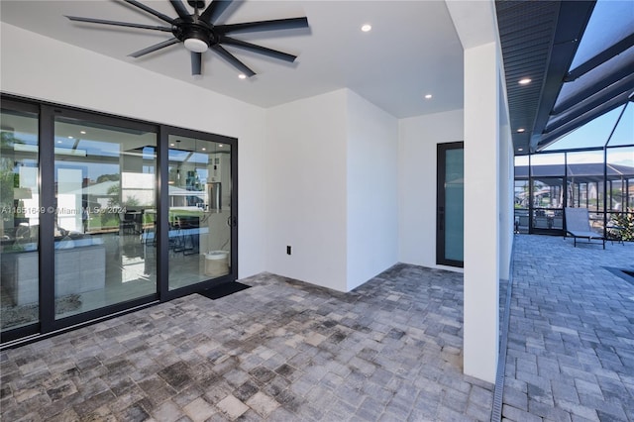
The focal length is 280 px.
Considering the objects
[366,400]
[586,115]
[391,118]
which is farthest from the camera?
[586,115]

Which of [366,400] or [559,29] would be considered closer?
[366,400]

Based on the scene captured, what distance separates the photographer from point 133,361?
2479 millimetres

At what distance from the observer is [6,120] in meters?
2.76

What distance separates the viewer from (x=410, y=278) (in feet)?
15.8

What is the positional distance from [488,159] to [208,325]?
10.5 feet

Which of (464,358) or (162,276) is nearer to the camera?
(464,358)

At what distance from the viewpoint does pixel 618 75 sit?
4656 mm

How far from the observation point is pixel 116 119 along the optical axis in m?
3.37

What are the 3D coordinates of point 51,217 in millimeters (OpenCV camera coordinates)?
(-2780, 67, 2951)

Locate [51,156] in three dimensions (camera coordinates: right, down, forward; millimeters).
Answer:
(-2765, -572, 2936)

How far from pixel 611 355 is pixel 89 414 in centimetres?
427

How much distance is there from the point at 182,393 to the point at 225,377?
31cm

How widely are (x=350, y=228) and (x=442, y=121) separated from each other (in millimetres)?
2881

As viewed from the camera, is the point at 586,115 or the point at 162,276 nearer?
the point at 162,276

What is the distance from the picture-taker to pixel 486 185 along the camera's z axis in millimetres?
2178

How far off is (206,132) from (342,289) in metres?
3.13

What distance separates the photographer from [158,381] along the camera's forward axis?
7.25ft

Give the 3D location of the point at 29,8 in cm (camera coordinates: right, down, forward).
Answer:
(-242, -170, 237)

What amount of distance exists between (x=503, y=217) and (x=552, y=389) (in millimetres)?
2685

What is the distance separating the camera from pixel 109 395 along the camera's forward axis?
6.75ft

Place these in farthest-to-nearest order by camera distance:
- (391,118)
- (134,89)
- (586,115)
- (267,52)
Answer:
(586,115), (391,118), (134,89), (267,52)

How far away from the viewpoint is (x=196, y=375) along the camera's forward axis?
2.29 m
